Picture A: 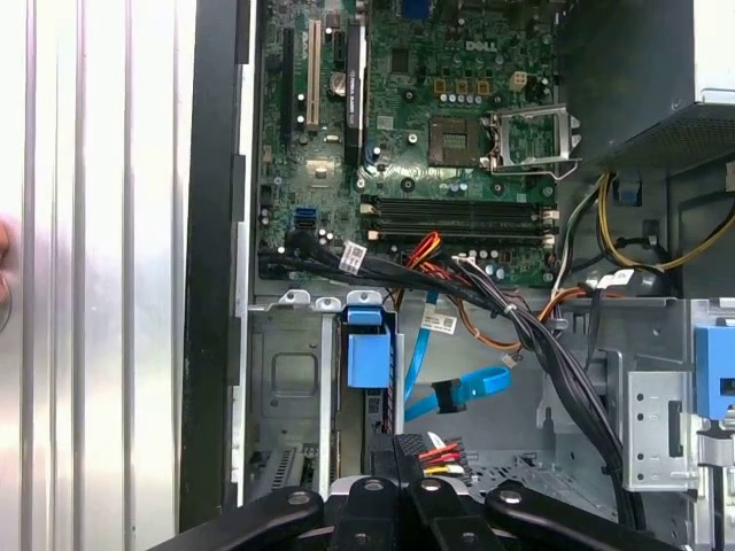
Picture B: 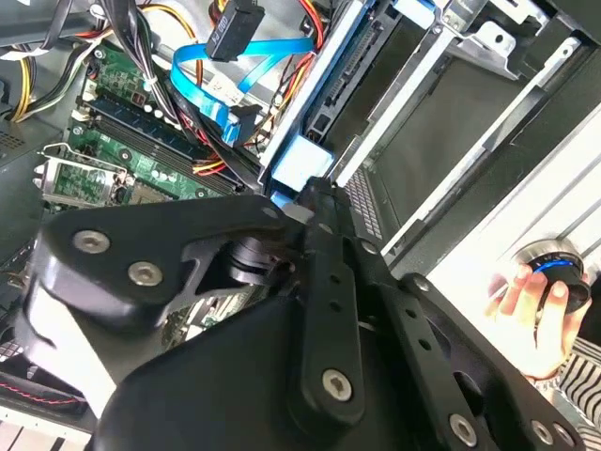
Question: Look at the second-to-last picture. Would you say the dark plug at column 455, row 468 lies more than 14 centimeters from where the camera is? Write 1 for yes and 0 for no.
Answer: 1

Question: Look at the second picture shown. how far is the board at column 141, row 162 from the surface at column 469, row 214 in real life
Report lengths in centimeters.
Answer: 28.0

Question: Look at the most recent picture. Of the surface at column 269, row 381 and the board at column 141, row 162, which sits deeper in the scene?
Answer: board at column 141, row 162

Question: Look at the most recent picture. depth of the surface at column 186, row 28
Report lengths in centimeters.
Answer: 27.6

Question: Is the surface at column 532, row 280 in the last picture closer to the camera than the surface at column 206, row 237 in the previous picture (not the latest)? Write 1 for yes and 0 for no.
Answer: 0

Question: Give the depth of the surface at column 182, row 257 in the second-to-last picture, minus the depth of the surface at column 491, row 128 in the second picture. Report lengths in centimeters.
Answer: 21.2

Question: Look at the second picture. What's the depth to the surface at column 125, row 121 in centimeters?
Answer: 28.7

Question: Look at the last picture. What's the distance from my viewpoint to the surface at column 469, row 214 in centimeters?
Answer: 17.7

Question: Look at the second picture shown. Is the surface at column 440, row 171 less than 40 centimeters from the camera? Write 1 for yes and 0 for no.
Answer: 1

